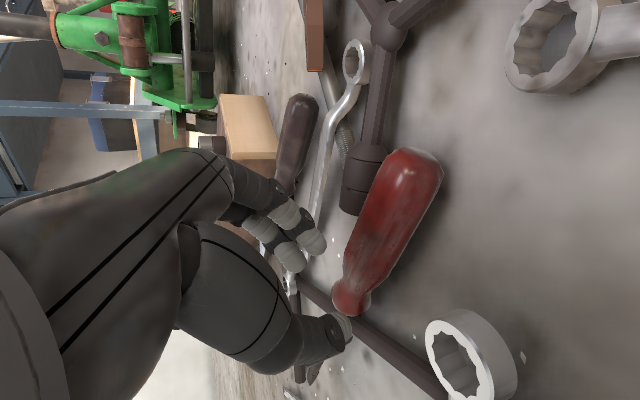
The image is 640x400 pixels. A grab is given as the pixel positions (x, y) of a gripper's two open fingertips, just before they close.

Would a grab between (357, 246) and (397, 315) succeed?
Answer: Yes

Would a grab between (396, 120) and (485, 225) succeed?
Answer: Yes

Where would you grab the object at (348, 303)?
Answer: [[403, 144], [467, 191]]

